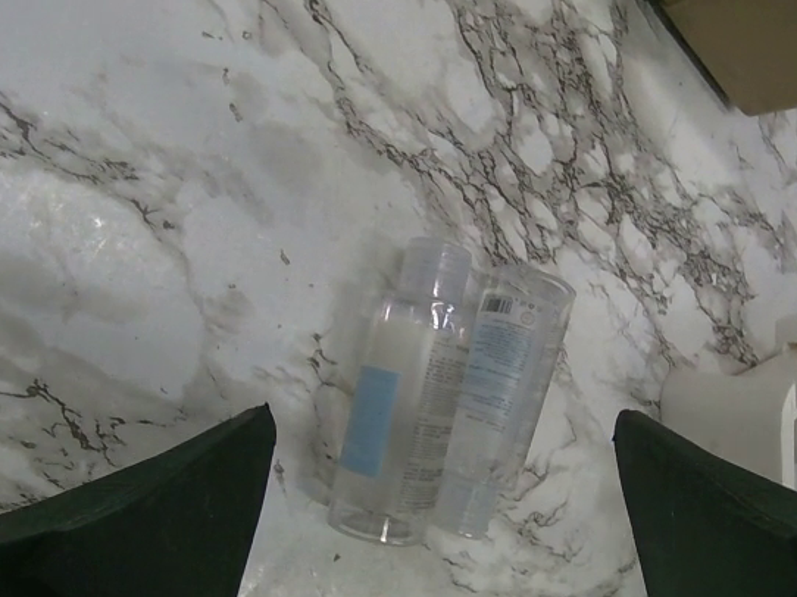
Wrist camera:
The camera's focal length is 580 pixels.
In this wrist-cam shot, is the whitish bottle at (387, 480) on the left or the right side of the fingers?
Left
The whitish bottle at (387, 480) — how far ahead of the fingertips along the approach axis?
0.7 inches
